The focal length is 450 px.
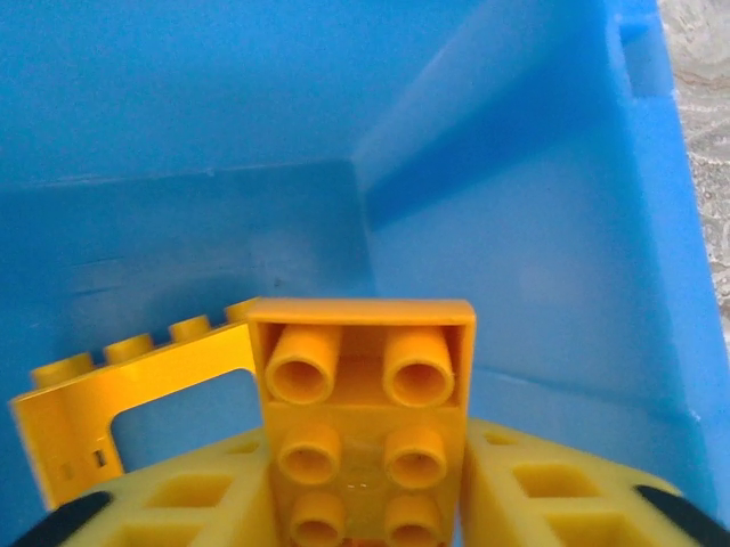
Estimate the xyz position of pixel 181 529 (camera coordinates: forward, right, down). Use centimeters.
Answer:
(5.8, -2.4, 3.3)

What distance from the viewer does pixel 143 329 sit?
0.453 ft

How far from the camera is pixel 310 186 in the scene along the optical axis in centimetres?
15.4

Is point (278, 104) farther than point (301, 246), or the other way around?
point (301, 246)

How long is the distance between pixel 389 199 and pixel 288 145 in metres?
0.037

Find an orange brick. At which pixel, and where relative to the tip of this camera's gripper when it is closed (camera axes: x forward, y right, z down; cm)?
(363, 399), offset (-2.5, -0.2, -1.6)

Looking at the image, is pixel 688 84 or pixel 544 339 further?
pixel 688 84

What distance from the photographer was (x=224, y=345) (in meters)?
0.135

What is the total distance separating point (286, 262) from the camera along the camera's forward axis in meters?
0.155

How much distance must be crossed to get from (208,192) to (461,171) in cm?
8.3

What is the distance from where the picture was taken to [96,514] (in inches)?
2.31

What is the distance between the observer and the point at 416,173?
12.9 cm

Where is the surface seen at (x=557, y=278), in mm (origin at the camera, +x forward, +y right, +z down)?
(92, 40, 1)

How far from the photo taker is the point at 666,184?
73 mm

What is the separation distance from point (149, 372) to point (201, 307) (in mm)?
25

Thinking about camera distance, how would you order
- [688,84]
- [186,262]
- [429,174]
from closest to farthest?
[429,174], [186,262], [688,84]

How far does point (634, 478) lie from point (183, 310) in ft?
0.413

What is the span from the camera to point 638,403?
0.270 feet
